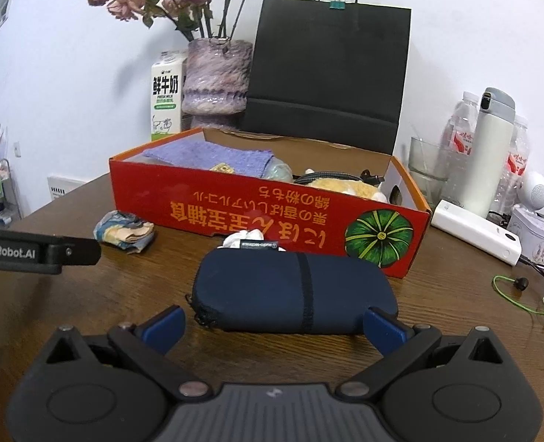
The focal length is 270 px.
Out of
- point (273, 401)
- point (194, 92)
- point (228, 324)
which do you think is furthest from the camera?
point (194, 92)

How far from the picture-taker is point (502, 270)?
0.264 meters

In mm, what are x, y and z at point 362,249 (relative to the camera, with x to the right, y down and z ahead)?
(80, 24, 231)

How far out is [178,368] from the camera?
0.202ft

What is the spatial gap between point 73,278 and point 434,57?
65.1cm

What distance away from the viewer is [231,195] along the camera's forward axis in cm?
24.0

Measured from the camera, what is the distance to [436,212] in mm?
342

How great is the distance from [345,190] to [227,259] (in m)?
0.121

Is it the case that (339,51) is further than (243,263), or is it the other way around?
(339,51)

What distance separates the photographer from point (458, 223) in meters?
0.322

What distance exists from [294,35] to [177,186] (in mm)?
333

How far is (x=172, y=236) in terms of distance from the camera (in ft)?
0.882

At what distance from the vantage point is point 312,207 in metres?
0.225

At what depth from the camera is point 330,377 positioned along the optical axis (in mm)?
144

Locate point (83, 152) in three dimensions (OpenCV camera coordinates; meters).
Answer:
(-0.662, -0.258, 0.781)

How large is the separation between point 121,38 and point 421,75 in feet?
2.513

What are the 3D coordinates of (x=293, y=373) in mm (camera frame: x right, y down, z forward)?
(12, 91, 145)

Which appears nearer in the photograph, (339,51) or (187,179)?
(187,179)

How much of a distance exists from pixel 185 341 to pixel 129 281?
81 millimetres

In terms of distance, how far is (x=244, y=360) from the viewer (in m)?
0.152

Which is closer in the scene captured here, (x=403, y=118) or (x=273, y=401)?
(x=273, y=401)

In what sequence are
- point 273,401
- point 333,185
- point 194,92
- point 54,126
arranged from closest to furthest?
1. point 273,401
2. point 333,185
3. point 194,92
4. point 54,126

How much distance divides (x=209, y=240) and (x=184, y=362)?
0.455 feet
